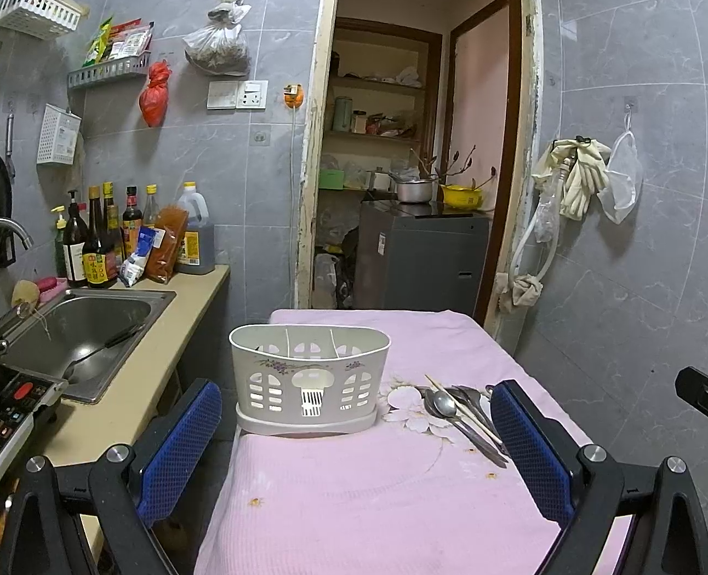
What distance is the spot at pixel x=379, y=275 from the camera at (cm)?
154.7 centimetres
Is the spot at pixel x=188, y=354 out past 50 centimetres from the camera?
yes
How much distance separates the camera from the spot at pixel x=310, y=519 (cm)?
28.0 centimetres
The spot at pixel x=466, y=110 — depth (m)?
1.697 metres
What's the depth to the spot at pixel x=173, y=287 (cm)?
77.2 centimetres
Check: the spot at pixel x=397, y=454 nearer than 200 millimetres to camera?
no
